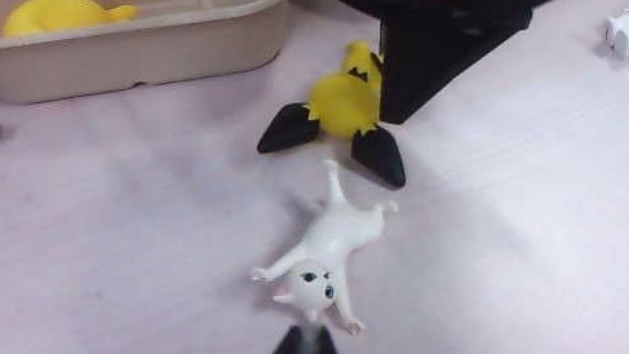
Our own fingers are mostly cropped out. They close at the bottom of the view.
> Given the gripper's current pointing direction, how far ahead of the fingertips is the white animal at (x=341, y=229)? (Unit: cm) Number only.
11.7
> Sideways distance, fingertips to the duck at (x=57, y=9)? (Unit: cm)
14.5 left
> gripper pushed 10 cm where it points... still short of the duck at (x=57, y=9)?
Yes.
